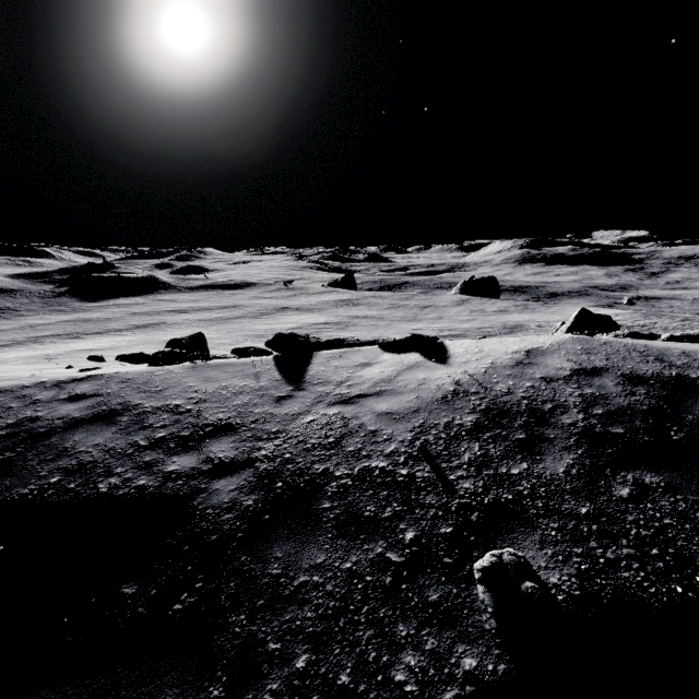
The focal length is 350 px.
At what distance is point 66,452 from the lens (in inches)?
203

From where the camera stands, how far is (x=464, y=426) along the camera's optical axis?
4.93m

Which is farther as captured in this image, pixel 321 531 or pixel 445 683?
pixel 321 531

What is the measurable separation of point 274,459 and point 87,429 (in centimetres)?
336

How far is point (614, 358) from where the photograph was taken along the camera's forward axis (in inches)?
246

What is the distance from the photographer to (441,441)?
4691 millimetres

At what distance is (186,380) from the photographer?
7352mm

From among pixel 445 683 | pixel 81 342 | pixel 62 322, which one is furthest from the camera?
pixel 62 322

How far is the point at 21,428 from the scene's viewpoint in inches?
228

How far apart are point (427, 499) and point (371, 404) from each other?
217 cm

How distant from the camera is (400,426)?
5.09m

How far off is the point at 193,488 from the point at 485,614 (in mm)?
3463

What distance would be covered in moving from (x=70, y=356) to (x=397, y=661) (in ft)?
147

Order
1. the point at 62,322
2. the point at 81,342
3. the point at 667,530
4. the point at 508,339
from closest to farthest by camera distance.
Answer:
the point at 667,530
the point at 508,339
the point at 81,342
the point at 62,322

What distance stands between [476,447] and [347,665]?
9.04 feet

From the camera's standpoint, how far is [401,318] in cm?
6444

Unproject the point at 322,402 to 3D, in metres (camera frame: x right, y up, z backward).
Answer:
(-0.49, -0.96, -6.35)

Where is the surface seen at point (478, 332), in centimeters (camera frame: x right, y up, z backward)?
(1872, 245, -5056)

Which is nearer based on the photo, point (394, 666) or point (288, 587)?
point (394, 666)

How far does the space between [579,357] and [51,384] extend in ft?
34.1

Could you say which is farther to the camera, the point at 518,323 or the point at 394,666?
the point at 518,323

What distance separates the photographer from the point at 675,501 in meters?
3.54

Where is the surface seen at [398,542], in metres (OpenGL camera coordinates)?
(0.48, -1.89, -3.42)
